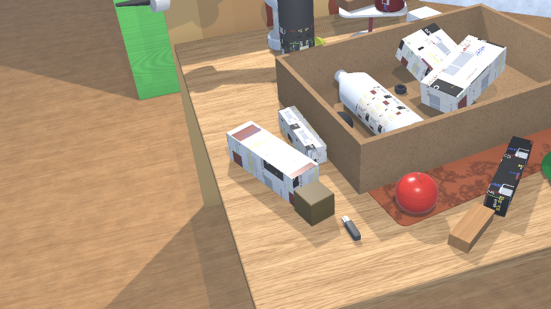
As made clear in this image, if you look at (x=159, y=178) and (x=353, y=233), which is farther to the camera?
(x=159, y=178)

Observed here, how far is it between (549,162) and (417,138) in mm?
273

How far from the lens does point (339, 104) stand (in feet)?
4.160

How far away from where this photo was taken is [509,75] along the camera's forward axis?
1317mm

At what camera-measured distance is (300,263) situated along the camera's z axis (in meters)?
0.889

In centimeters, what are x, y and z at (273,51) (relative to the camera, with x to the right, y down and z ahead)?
(-0.6, -30.3, 153.2)

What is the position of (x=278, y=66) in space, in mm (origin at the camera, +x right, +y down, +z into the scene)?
(6, -209, 1237)

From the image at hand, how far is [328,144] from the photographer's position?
108.2cm

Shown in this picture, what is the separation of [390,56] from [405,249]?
0.630m

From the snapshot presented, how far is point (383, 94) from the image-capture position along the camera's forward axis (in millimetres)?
1123

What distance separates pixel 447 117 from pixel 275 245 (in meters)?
0.403

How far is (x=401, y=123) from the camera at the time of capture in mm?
1041

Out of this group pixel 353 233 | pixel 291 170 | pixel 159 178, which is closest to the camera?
pixel 353 233

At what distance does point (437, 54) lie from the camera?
118.5cm

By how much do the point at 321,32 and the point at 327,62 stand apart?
0.356 metres

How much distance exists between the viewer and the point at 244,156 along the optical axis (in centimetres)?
107.6

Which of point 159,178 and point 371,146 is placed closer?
point 371,146
